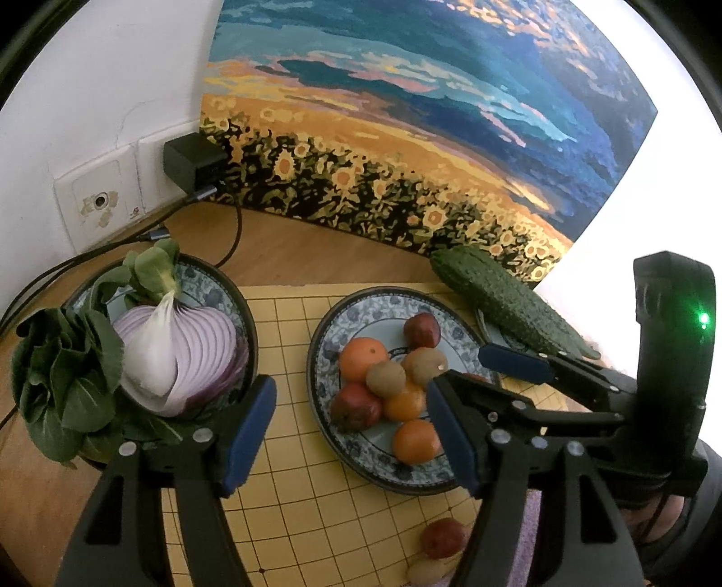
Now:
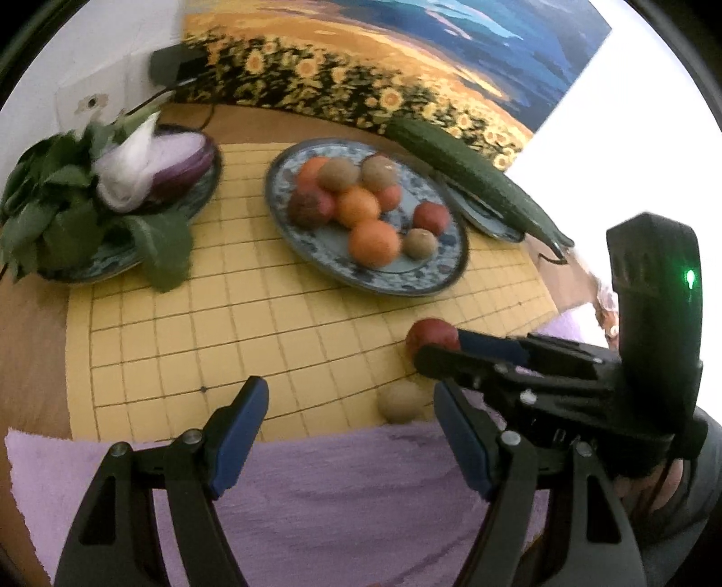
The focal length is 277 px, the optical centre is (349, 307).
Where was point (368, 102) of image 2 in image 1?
[410, 220]
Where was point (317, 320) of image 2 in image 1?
[359, 513]
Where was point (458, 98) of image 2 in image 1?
[504, 214]
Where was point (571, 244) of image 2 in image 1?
[597, 356]
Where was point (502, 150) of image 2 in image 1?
[540, 262]
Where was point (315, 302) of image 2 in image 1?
[359, 497]
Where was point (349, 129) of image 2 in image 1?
[387, 249]
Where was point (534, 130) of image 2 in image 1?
[574, 239]
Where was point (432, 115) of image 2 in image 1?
[475, 234]
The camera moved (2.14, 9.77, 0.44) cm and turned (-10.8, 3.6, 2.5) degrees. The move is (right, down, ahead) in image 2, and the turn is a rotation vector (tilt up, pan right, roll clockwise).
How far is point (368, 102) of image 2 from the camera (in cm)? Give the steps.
Match in image 1: (410, 220)
Lens distortion: too large to triangulate
Depth ~ 27.0 cm
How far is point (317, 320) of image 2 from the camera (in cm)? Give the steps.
Match in image 1: (359, 513)
Lens distortion: too large to triangulate
Depth ~ 16.4 cm
